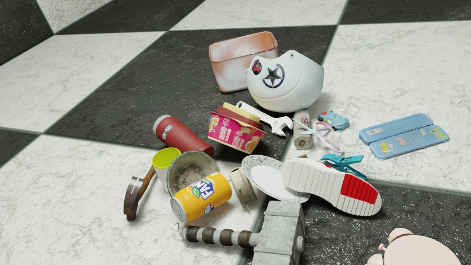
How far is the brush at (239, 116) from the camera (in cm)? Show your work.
Edge pixels: (217, 107), (262, 124)
True size across the line of sight ≈ 16.0 cm
Apparent size = sqrt((262 - 217)^2 + (124 - 107)^2) = 48 px
Focal length ≈ 340 px
Distance = focal length * true size / apparent size = 340 * 16.0 / 48 = 113.3 cm
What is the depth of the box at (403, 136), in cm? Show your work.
Edge pixels: (359, 133), (448, 138)
True size across the line of sight ≈ 25.1 cm
Apparent size = sqrt((448 - 359)^2 + (138 - 133)^2) = 89 px
Distance = focal length * true size / apparent size = 340 * 25.1 / 89 = 95.9 cm
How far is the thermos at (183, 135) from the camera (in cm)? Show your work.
Edge pixels: (159, 117), (212, 156)
True size across the line of sight ≈ 20.5 cm
Apparent size = sqrt((212 - 159)^2 + (156 - 117)^2) = 66 px
Distance = focal length * true size / apparent size = 340 * 20.5 / 66 = 105.6 cm
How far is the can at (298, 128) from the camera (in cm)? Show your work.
Edge pixels: (303, 109), (302, 149)
True size across the line of sight ≈ 12.2 cm
Apparent size = sqrt((303 - 302)^2 + (149 - 109)^2) = 40 px
Distance = focal length * true size / apparent size = 340 * 12.2 / 40 = 103.7 cm
